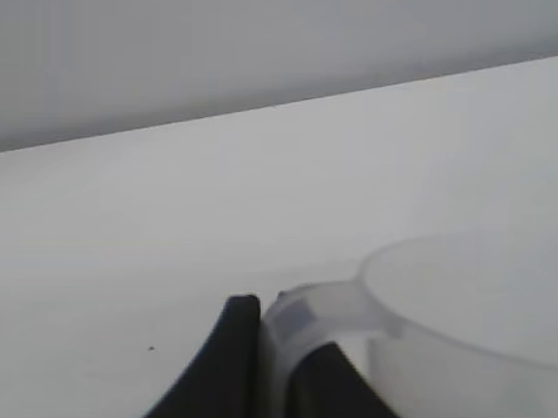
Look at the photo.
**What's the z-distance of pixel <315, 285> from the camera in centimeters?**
That's 21.7 cm.

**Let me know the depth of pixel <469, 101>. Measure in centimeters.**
Around 27.6 cm.

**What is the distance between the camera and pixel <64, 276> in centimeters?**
Its depth is about 23.0 cm.

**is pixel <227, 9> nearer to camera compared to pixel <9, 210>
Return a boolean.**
False

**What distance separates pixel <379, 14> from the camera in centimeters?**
Roughly 31.5 cm.

